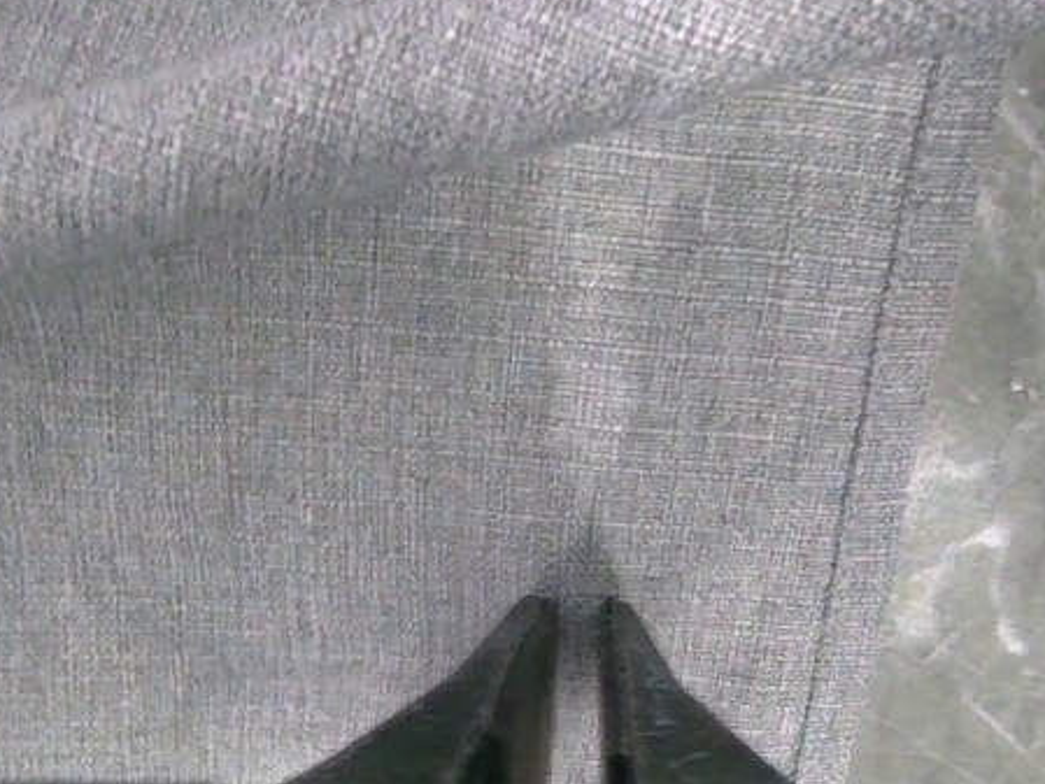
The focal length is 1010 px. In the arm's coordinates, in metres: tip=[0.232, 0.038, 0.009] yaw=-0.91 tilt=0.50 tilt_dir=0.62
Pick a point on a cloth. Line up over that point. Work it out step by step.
Cloth: at (273, 291)
Spot straight below the gripper: (576, 598)
Error right in the image ≈ -0.040 m
Error up in the image ≈ 0.046 m
Image right, in the arm's axes = (cos(yaw), sin(yaw)) = (cos(-0.91), sin(-0.91)) = (0.614, -0.790)
Image up, in the arm's axes = (-sin(yaw), cos(yaw)) = (0.790, 0.614)
Move = error right × image right + error up × image up = -0.040 × (0.614, -0.790) + 0.046 × (0.790, 0.614) = (0.012, 0.060) m
Target = tip + move = (0.232, 0.038) + (0.012, 0.060) = (0.244, 0.098) m
Distance to move = √(0.012² + 0.060²) = 0.061 m
Lined up to begin with (within 0.02 m)? 0.061 ≥ 0.02, so no
